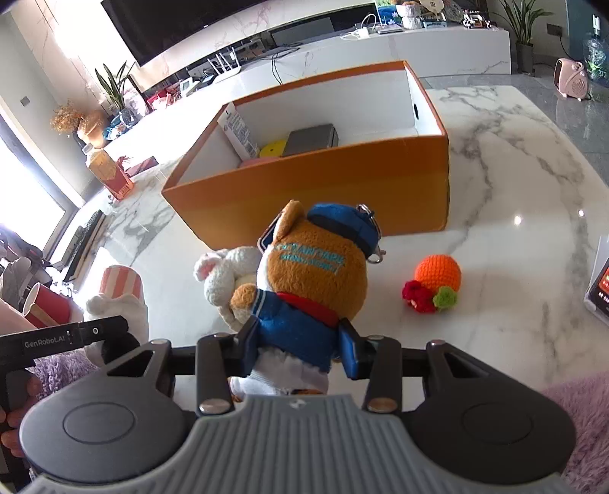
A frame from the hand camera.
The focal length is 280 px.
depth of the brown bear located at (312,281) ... 5 inches.
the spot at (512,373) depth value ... 7 inches.
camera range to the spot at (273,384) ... 4 inches.
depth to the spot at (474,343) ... 8 inches.
